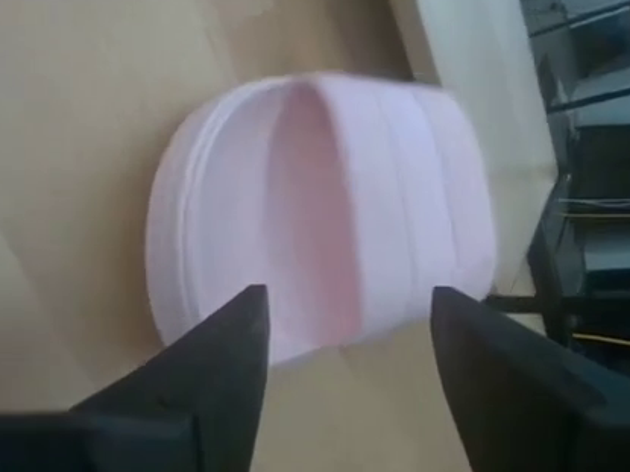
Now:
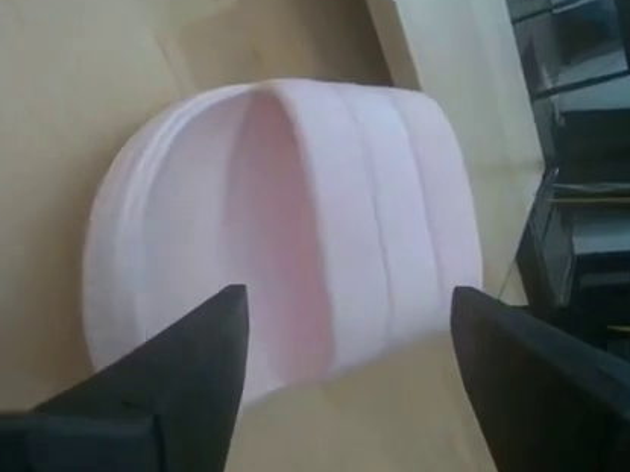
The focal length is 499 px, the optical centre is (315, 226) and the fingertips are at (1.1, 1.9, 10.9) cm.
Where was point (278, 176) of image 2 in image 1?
[316, 161]
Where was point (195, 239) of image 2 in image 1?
[240, 219]
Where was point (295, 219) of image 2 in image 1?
[330, 202]
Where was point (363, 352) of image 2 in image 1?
[385, 327]
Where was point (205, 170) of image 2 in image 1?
[250, 157]
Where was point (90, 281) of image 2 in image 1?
[151, 257]
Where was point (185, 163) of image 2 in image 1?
[233, 149]
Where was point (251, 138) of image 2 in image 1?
[291, 128]
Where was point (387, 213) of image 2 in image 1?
[412, 200]
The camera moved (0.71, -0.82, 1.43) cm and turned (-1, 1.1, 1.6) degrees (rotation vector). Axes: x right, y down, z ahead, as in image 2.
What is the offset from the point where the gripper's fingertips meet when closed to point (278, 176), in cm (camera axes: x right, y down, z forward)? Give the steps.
In image 1: (316, 161)
Lens distortion: small
Without the rotation = (316, 161) rotated by (1, -1.1, -1.6) degrees = (304, 152)
Parallax in x = 304 − 278 = 26 px
Pixels from centre = 304 − 315 = -11 px
Depth = (focal length × move right − pixels from centre × move ahead) / parallax = (499 × 0.71 − (-11) × 1.43) / 26 = (354.29 − (-15.73)) / 26 = 370.02 / 26 = 14.2 cm
Right of the camera = (x − centre x) × depth / focal length = (278 − 315) × 14.2 / 499 = -1.1 cm
Down from the camera = (y − centre y) × depth / focal length = (176 − 226) × 14.2 / 499 = -1.4 cm
Offset = (right, down, depth) − fingertips = (-1.1, -1.4, 14.2) − (1.1, 1.9, 10.9) = (-2.2, -3.3, 3.3) cm
Would the fingertips close on that exact spot? no
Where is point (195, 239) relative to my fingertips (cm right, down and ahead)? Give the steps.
In image 1: (240, 219)
Lens distortion: small
Without the rotation = (240, 219) rotated by (1, -1.1, -1.6) degrees = (230, 212)
Parallax in x = 230 − 195 = 35 px
Pixels from centre = 230 − 315 = -85 px
Depth = (focal length × move right − pixels from centre × move ahead) / parallax = (499 × 0.71 − (-85) × 1.43) / 35 = (354.29 − (-121.55)) / 35 = 475.84 / 35 = 13.6 cm
Right of the camera = (x − centre x) × depth / focal length = (195 − 315) × 13.6 / 499 = -3.3 cm
Down from the camera = (y − centre y) × depth / focal length = (239 − 226) × 13.6 / 499 = 0.4 cm
Offset = (right, down, depth) − fingertips = (-3.3, 0.4, 13.6) − (1.1, 1.9, 10.9) = (-4.4, -1.5, 2.7) cm
Would the fingertips close on that exact spot? no
